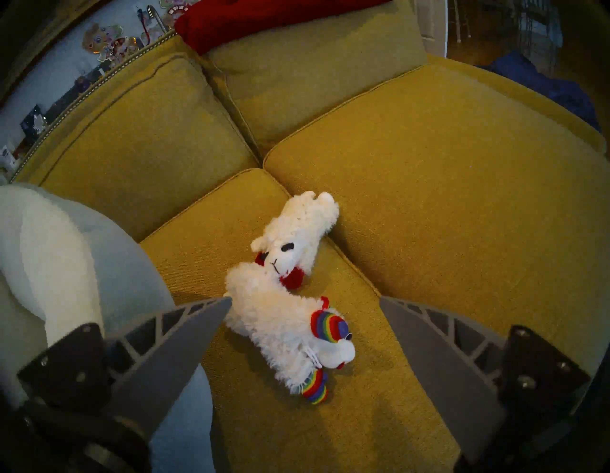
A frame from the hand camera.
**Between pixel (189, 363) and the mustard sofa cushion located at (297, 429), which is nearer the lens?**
pixel (189, 363)

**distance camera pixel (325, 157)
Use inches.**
16.3

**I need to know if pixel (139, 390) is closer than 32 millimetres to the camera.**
Nope

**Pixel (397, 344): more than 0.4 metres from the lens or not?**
Nope

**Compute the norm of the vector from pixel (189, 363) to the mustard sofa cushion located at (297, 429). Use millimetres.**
197

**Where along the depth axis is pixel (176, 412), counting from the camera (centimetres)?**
11.6

